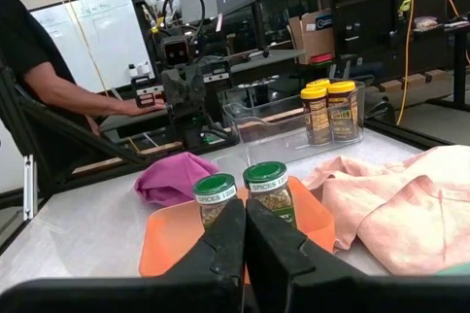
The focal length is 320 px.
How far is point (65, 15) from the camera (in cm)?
286.0
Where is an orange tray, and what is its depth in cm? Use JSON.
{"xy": [175, 229], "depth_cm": 38.2}
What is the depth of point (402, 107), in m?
2.916
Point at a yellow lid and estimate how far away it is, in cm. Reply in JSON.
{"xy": [345, 86], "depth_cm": 58.3}
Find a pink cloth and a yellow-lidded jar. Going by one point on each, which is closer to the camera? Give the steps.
Pink cloth: at (164, 185), depth ≈ 51.2 cm
Yellow-lidded jar: at (315, 93), depth ≈ 59.5 cm
Depths: 51.2 < 59.5
Answer: pink cloth
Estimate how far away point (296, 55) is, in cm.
127.2
